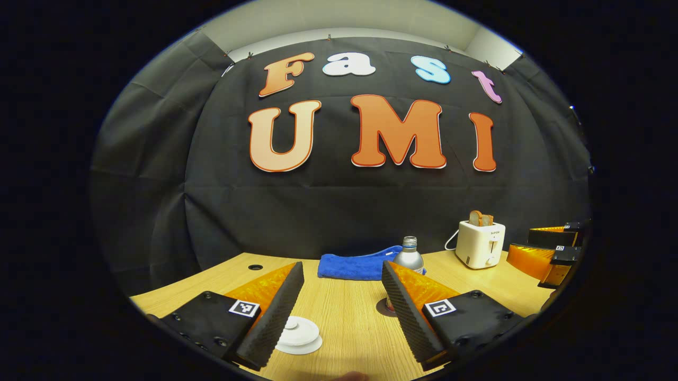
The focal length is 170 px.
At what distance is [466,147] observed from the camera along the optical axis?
0.53 meters

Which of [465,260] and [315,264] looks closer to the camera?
[465,260]

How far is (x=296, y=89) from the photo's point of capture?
568mm

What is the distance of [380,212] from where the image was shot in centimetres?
57.7

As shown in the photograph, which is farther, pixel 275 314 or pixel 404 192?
pixel 404 192

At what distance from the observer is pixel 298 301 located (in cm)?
31.7

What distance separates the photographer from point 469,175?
530mm

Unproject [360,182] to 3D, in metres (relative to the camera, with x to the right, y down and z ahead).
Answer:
(0.071, -0.040, 0.572)

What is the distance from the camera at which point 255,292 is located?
0.08m

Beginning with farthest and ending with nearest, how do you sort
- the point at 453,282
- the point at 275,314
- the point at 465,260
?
1. the point at 465,260
2. the point at 453,282
3. the point at 275,314

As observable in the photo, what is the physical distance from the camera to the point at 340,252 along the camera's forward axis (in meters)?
0.60

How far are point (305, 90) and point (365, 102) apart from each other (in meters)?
0.25

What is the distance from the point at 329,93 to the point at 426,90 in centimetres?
42.3

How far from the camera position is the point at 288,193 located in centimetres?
58.8

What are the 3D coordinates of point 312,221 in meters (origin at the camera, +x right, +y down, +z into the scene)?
(-0.098, 0.119, 0.595)

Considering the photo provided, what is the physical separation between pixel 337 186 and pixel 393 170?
0.20 m

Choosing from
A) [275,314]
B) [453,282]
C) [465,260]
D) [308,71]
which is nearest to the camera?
[275,314]

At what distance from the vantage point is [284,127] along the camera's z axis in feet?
1.90

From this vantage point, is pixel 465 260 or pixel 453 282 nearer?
pixel 453 282

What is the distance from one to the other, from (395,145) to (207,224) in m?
0.84

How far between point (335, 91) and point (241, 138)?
0.44m

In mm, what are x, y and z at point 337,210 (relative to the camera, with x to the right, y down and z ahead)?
(-10, 72, 587)

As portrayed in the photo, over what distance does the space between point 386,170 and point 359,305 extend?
47.1 cm
